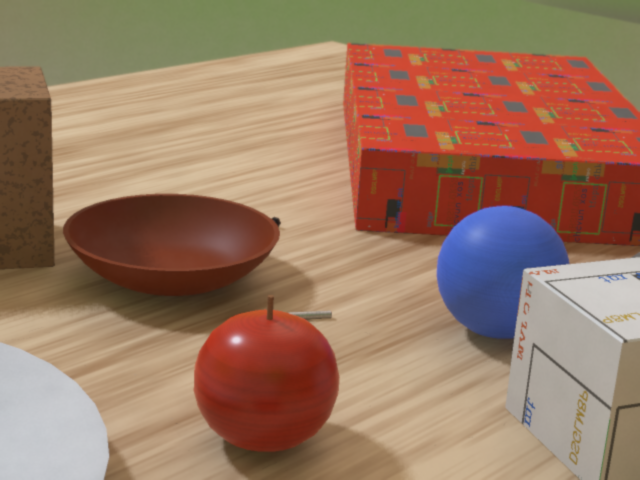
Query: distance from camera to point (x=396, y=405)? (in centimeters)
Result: approx. 54.1 cm
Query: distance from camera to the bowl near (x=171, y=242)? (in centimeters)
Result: approx. 69.2 cm
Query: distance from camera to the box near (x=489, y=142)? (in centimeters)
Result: approx. 75.5 cm
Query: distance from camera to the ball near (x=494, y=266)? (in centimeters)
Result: approx. 57.6 cm
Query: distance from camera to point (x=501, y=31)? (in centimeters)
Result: approx. 507.1 cm
